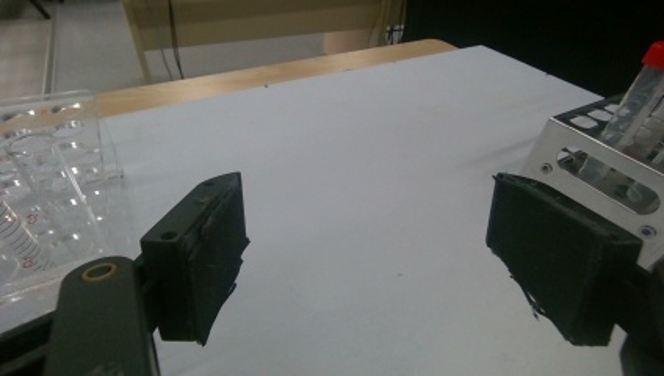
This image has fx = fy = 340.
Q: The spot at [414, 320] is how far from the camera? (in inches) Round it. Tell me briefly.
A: 8 inches or so.
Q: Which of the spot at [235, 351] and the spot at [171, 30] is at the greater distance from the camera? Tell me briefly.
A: The spot at [171, 30], I'd say.
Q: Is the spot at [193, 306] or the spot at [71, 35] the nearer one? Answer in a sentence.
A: The spot at [193, 306] is in front.
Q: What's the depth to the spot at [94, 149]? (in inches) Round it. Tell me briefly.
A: About 7 inches.
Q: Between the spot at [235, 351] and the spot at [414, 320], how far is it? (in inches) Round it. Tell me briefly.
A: Around 4 inches.
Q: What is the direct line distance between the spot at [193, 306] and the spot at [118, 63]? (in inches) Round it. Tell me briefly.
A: Estimated: 96 inches.
